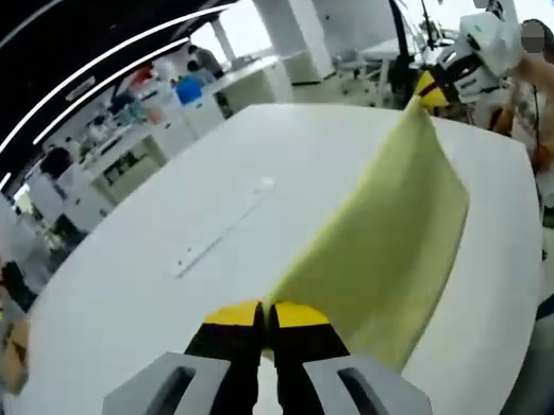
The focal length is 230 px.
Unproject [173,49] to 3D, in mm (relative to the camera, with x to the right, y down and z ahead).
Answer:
(-2642, -4179, 4392)

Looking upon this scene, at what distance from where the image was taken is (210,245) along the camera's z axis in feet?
1.445

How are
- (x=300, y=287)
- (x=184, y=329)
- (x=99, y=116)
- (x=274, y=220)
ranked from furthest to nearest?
(x=99, y=116), (x=274, y=220), (x=184, y=329), (x=300, y=287)

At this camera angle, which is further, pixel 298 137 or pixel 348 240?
pixel 298 137

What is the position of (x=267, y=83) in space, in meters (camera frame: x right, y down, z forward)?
(-0.108, -1.632, 2.649)

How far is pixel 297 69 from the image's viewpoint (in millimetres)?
3455

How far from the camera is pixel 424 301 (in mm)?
195

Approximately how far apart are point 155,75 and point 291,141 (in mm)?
5801

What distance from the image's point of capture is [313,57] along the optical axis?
3.250 metres

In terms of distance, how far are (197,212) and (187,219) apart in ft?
0.098

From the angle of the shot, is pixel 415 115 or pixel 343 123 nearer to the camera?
pixel 415 115

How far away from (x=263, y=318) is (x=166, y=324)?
12.92 inches

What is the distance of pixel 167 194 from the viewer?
68.2 centimetres

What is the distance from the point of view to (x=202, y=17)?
3928 millimetres

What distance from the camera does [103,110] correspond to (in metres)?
3.920

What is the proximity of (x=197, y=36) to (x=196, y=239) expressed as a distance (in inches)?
251.99

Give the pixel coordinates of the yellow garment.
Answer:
(383, 243)

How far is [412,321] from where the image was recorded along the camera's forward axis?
0.186m

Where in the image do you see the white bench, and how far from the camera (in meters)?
(149, 286), 0.410 meters
